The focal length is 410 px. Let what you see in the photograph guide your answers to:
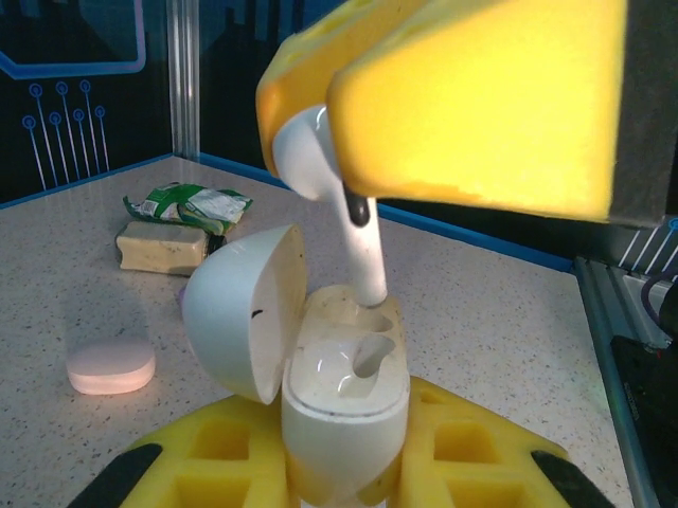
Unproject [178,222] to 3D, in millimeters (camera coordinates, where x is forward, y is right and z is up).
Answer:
(466, -182, 35)

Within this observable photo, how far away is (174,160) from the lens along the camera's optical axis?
29.27 inches

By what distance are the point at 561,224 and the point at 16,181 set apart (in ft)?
2.59

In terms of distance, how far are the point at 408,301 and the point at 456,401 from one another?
39.8 centimetres

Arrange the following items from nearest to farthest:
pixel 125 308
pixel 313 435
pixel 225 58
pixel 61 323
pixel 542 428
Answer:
pixel 313 435, pixel 542 428, pixel 61 323, pixel 125 308, pixel 225 58

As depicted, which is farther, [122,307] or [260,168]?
[260,168]

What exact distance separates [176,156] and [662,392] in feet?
2.67

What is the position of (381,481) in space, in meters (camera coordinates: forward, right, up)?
(0.062, 0.006, -0.034)

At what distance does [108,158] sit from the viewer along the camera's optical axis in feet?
2.22

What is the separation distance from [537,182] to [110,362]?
32.2cm

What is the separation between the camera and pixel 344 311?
0.08 m

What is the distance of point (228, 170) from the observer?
2.597 ft

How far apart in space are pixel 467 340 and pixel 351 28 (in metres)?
0.39

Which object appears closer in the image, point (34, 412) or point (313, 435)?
point (313, 435)

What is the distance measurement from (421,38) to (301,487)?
2.54 inches

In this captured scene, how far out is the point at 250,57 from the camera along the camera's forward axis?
2.318 feet

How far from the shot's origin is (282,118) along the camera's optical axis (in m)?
0.07

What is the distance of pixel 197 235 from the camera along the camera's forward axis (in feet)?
1.43

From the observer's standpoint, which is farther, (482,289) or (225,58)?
(225,58)

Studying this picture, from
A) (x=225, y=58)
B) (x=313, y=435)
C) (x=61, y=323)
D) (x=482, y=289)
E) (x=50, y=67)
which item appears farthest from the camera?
(x=225, y=58)

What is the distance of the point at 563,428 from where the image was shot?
0.34 meters

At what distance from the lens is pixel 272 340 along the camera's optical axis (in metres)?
0.07

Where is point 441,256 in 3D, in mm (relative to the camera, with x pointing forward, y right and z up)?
(572, 142, -5)
